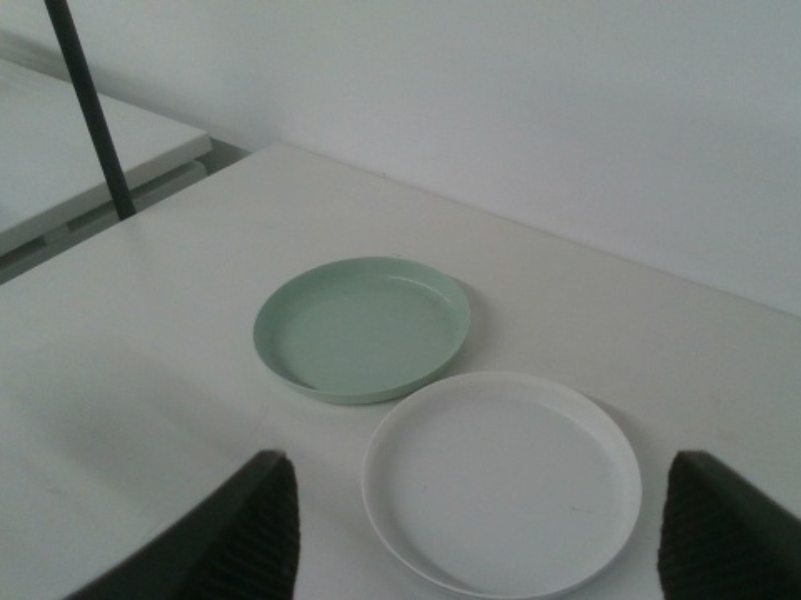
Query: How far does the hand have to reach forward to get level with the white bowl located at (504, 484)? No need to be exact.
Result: 344 mm
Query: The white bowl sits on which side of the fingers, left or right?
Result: Right
